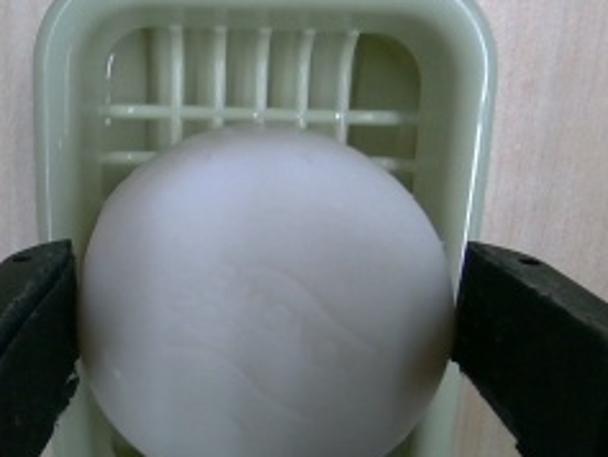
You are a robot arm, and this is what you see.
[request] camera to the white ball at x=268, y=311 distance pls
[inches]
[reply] 2.8
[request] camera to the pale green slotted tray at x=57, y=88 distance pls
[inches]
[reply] 3.7
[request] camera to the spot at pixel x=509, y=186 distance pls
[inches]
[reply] 5.9
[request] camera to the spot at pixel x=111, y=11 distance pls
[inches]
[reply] 3.7
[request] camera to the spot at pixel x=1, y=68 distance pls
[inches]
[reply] 4.7
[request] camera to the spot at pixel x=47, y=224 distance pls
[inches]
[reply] 3.9
